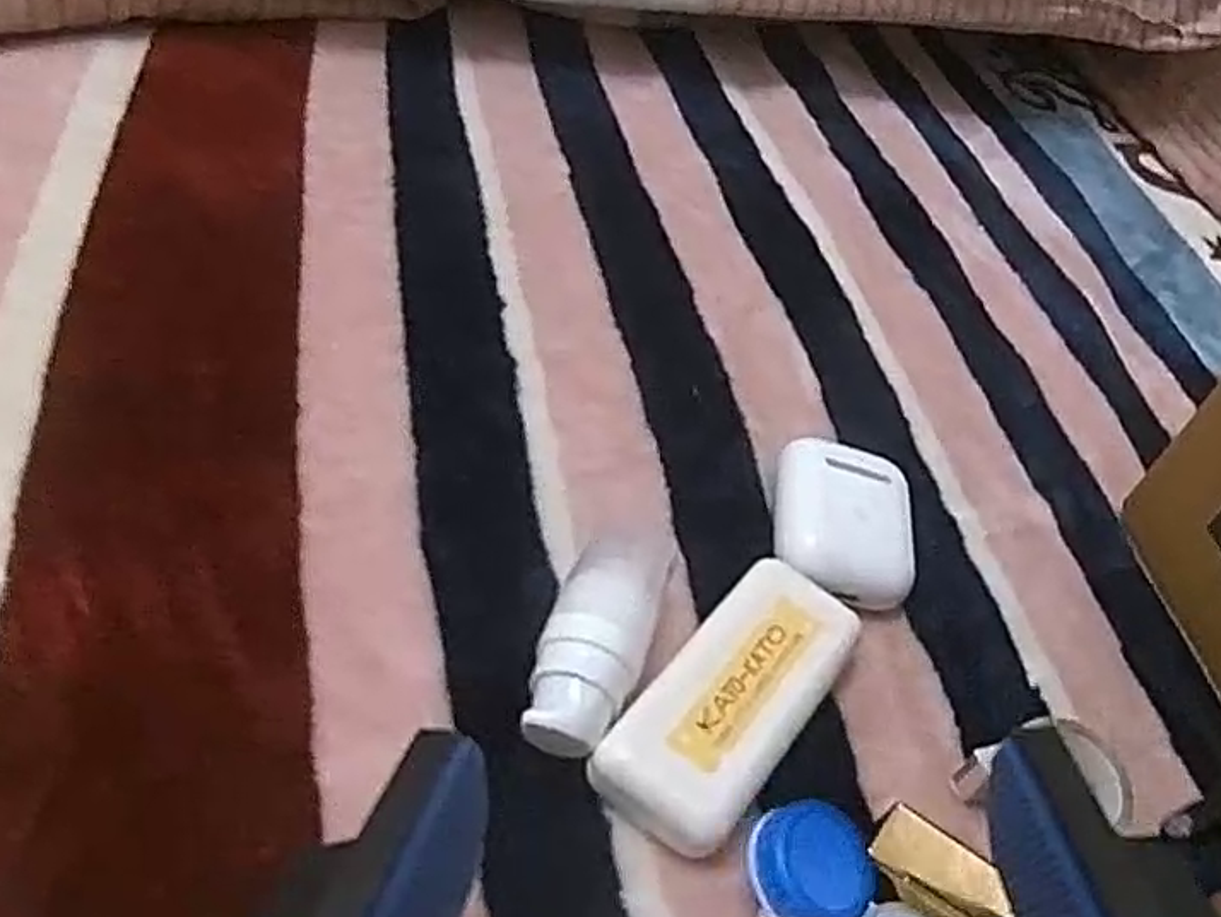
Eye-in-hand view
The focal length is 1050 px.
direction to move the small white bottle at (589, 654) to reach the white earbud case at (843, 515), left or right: right
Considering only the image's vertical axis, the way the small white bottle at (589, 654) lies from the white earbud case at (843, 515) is down.
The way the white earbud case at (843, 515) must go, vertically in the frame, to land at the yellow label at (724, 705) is down.
